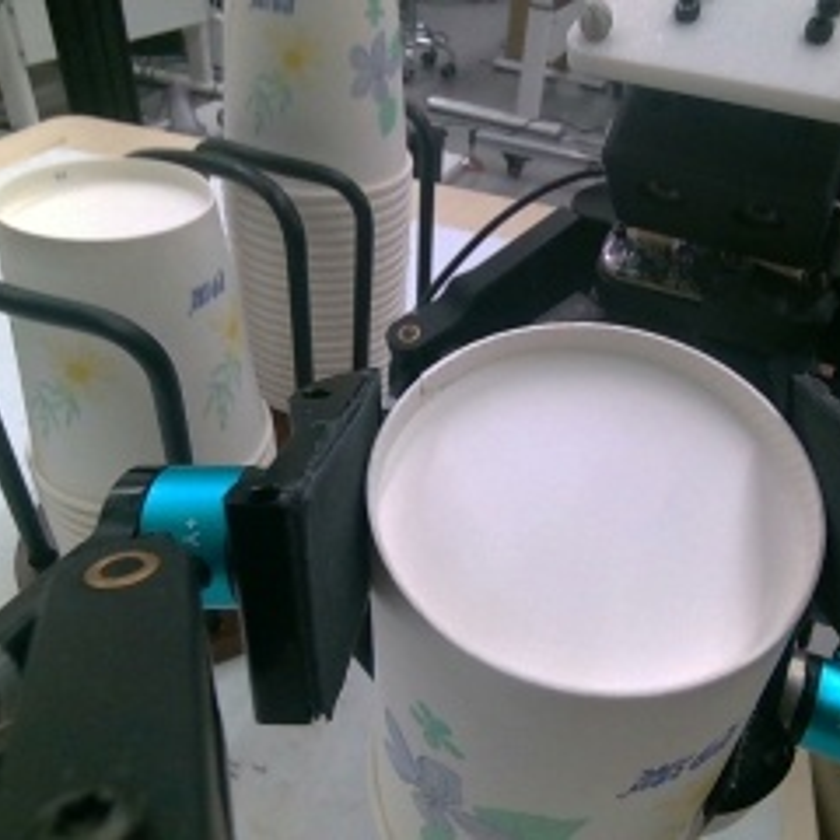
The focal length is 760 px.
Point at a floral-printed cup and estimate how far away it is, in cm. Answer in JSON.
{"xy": [316, 103], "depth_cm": 24.8}
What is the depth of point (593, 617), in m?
0.075
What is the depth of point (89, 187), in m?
0.200
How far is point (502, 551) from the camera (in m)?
0.080
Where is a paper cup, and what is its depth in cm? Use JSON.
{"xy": [593, 491], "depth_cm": 8.5}
